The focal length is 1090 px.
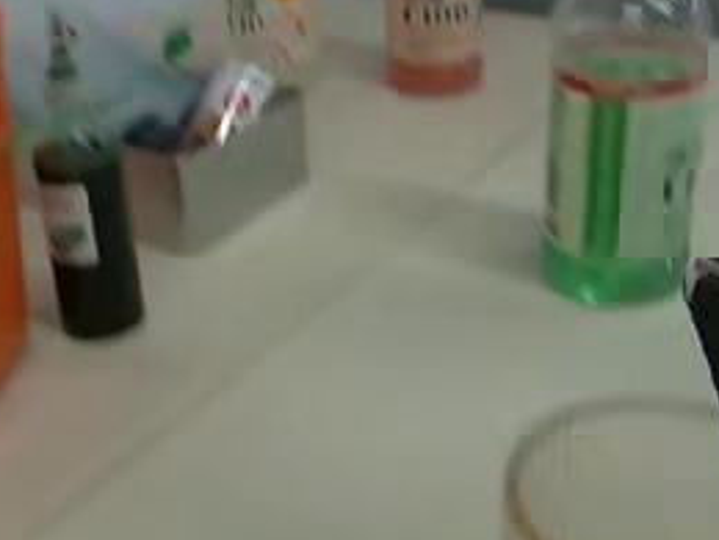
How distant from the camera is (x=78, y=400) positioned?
43.7 centimetres

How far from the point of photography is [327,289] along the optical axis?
0.506 m

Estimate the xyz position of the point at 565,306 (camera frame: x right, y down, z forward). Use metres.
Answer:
(0.087, 0.015, 0.487)

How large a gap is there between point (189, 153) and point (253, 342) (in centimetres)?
11.0

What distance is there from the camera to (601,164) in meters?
0.458

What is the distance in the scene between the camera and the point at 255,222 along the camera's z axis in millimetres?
560

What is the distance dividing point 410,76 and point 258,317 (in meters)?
0.269

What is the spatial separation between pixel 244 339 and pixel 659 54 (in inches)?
8.06

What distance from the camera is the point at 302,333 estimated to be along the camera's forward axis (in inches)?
18.67

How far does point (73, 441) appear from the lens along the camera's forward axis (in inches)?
16.30

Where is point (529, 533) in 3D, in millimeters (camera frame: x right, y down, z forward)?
(34, 54, 233)

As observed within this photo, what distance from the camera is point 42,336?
478 mm

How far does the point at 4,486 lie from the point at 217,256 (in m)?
0.179

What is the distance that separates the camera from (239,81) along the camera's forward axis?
55.4cm

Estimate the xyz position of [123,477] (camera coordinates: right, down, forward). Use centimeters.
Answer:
(-8.7, 7.6, 39.6)

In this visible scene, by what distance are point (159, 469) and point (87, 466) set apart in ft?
0.090

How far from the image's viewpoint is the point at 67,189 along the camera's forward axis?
16.93 inches

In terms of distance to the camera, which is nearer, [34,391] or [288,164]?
[34,391]

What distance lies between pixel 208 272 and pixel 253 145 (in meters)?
0.072
